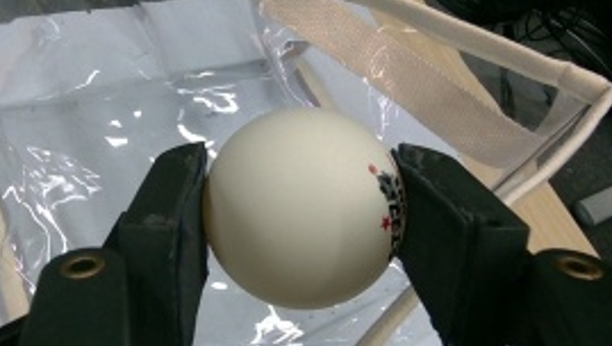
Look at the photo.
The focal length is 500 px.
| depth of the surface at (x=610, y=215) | 134.2 cm |
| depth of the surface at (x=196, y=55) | 36.8 cm |
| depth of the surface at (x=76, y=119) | 31.3 cm |
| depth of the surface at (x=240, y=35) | 39.0 cm |
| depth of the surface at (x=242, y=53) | 38.3 cm |
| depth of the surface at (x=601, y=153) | 147.6 cm |
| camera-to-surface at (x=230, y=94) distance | 36.5 cm |
